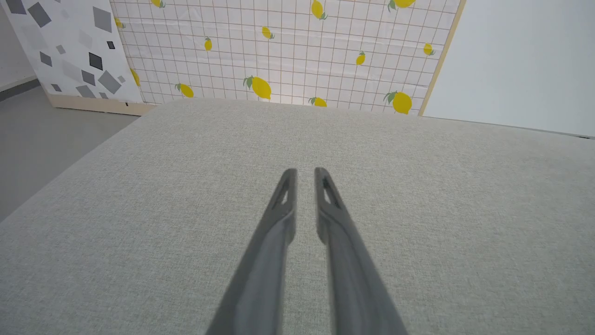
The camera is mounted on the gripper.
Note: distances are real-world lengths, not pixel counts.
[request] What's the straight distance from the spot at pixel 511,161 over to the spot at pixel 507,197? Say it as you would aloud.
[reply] eleven centimetres
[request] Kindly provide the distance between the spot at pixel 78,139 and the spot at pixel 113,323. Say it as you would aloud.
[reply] one hundred twenty-three centimetres
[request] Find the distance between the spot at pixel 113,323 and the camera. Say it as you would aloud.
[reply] sixteen centimetres
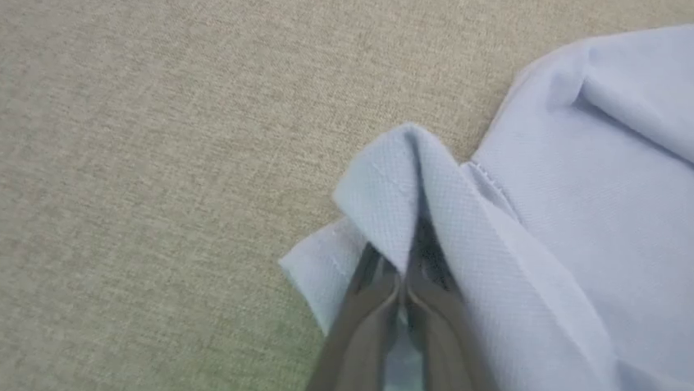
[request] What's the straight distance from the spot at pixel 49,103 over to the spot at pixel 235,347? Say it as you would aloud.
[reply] eleven centimetres
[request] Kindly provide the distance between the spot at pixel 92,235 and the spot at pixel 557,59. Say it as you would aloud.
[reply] seventeen centimetres
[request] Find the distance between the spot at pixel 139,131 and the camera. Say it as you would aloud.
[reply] fourteen centimetres
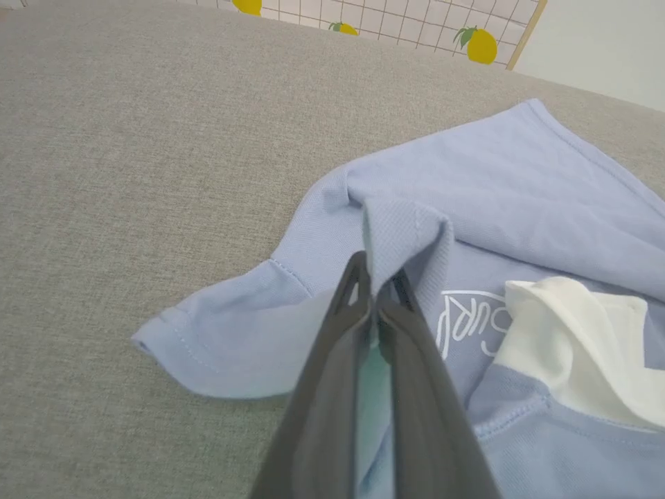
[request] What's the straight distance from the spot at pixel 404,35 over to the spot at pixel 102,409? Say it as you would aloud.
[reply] ninety-five centimetres
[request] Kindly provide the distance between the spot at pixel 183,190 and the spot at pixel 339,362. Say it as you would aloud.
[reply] eighteen centimetres
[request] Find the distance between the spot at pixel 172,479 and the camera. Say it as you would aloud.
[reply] fourteen centimetres
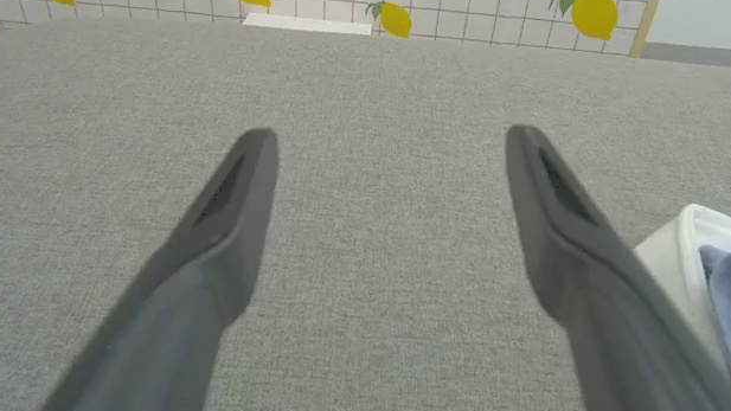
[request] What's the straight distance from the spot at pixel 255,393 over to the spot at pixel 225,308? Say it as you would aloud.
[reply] sixteen centimetres
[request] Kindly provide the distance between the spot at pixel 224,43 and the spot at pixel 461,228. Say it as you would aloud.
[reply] twenty-six centimetres
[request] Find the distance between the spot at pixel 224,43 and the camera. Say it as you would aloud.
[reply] forty-five centimetres
